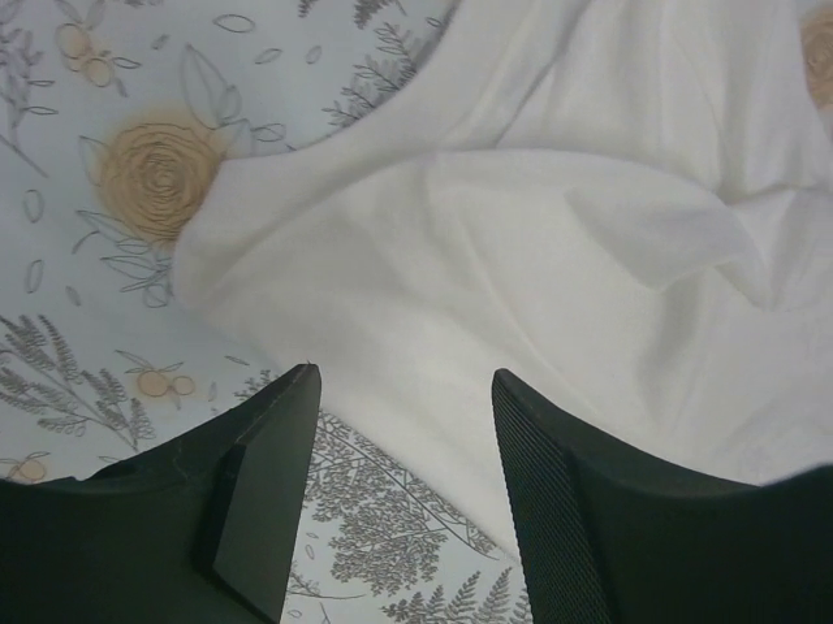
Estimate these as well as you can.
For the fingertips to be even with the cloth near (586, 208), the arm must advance 0.085 m.
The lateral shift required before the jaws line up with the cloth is 0.074 m right.
